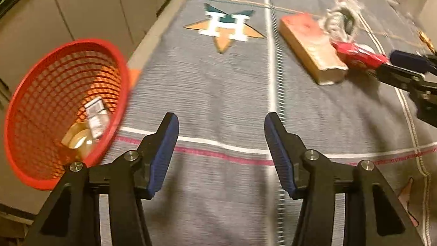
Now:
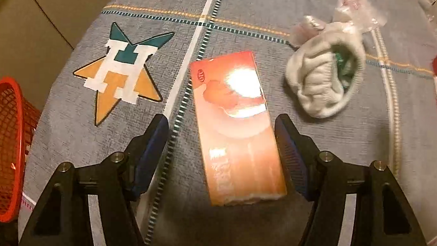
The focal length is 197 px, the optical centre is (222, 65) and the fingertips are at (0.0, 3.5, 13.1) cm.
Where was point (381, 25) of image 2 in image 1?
[364, 10]
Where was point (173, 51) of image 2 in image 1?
[258, 18]
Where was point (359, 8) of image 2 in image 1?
[350, 1]
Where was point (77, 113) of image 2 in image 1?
[200, 48]
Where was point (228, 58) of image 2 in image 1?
[299, 15]
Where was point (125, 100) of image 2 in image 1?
[238, 39]
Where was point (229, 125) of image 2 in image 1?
[313, 40]
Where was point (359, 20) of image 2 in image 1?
[351, 7]
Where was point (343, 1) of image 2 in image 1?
[338, 0]
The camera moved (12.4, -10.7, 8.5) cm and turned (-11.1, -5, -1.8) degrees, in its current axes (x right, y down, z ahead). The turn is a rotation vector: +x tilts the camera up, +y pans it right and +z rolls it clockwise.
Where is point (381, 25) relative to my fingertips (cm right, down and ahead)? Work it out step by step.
Same point in image 1: (364, 10)
Lens distortion: too large to triangulate
Depth by eye: about 14.3 cm
Right of the camera: about 15.7 cm
Down from the camera: about -4.0 cm
From the fingertips = (right, down, depth) - fingertips = (15.7, -4.0, 14.3) - (0.0, 3.5, 13.1) = (15.7, -7.5, 1.2) cm
Is that point where the fingertips would close? no
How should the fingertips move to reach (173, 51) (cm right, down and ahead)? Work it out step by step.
Same point in image 1: (258, 18)
Lens distortion: small
With the camera's turn undone = (258, 18) rotated by (11.1, 5, 1.8) degrees = (282, -25)
Parallax in x = 282 - 173 = 109 px
Pixels from centre = 282 - 222 = 60 px
Depth = (focal length * move right - pixels from centre * move ahead) / parallax = (197 * 12.4 - 60 * 8.5) / 109 = (2442.8 - 510) / 109 = 1932.8 / 109 = 17.7 cm
Right of the camera = (x - centre x) * depth / focal length = (173 - 222) * 17.7 / 197 = -4.4 cm
Down from the camera = (y - centre y) * depth / focal length = (51 - 65) * 17.7 / 197 = -1.3 cm
From the fingertips = (right, down, depth) - fingertips = (-4.4, -1.3, 17.7) - (0.0, 3.5, 13.1) = (-4.4, -4.8, 4.6) cm
Is that point where the fingertips would close? no
